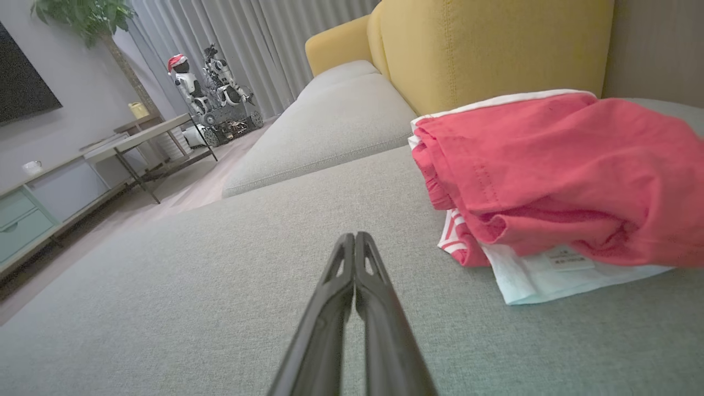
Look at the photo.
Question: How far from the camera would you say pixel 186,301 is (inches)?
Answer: Approx. 10.6 in.

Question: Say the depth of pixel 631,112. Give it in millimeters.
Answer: Approx. 174 mm.

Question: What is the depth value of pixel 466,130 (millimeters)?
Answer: Approx. 202 mm.

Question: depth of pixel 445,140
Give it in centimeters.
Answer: Approx. 18.4 cm.

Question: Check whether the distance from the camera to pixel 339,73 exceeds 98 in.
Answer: No.

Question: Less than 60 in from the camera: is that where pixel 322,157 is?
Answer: Yes.

